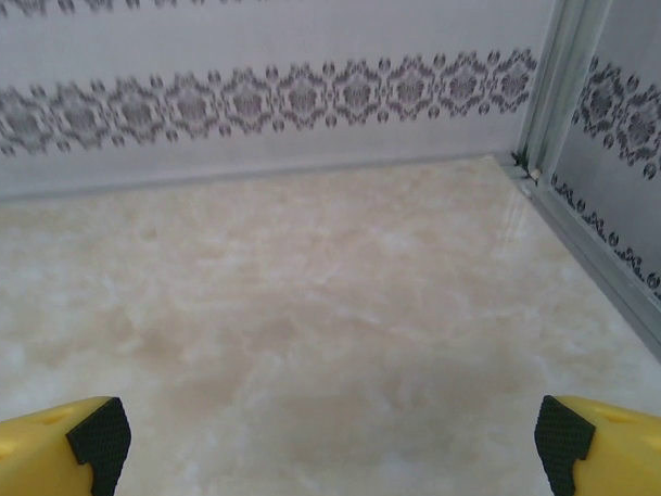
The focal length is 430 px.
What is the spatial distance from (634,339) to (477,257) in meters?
0.12

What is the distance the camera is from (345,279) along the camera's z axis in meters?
0.35

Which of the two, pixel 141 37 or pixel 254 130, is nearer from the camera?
pixel 141 37

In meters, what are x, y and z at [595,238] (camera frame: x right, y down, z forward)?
(0.265, -0.010, 0.424)

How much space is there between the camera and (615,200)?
42.0 centimetres

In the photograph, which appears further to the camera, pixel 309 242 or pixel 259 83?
pixel 259 83

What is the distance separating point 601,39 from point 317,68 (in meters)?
0.28

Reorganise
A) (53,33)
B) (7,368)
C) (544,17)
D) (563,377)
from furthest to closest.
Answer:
(544,17) → (53,33) → (7,368) → (563,377)

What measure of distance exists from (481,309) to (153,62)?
0.39m

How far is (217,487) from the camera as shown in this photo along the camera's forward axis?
0.751ft

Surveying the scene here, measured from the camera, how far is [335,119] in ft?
1.61

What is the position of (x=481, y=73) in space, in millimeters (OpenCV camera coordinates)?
(168, -194, 476)

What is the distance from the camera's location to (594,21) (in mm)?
422

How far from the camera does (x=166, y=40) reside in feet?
1.38

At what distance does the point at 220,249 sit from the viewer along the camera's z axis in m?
0.39

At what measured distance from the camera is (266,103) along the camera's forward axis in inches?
18.47

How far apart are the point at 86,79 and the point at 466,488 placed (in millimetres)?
486

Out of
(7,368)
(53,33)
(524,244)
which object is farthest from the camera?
(53,33)

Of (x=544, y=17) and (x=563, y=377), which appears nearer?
(x=563, y=377)

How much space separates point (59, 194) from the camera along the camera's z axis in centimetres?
47.8

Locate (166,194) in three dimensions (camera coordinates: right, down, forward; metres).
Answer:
(-0.177, -0.057, 0.461)

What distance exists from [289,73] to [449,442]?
380 millimetres

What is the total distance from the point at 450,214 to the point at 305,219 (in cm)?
14.1
